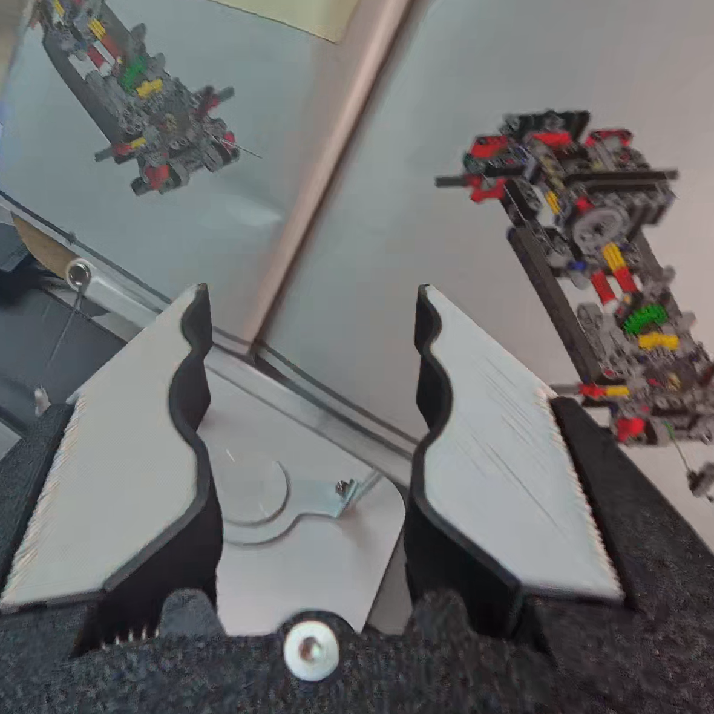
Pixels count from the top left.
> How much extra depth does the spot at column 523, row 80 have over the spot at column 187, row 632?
12.4 cm
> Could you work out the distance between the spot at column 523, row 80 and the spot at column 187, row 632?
19.9 cm
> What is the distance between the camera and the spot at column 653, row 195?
18.2 cm
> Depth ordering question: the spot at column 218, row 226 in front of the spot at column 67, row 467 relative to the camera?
nope
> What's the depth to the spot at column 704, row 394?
19.2 cm
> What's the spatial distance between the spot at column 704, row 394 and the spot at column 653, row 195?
7.5 cm
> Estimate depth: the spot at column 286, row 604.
30.4 cm
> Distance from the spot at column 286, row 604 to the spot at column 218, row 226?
23.4 cm
